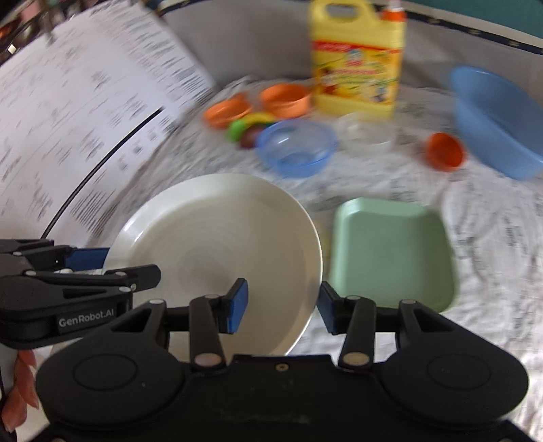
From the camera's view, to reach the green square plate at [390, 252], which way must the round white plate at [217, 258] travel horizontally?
Right

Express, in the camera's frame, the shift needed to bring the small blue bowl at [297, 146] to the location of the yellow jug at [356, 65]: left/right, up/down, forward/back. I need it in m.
0.096 m right, 0.134 m up, 0.049 m back

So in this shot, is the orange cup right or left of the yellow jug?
Right

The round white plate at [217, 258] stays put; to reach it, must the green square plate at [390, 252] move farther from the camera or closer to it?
Closer

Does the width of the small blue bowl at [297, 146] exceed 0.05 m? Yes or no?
Yes

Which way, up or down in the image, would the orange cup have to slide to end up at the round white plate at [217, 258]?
Down

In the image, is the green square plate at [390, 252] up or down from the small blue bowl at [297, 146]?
Down

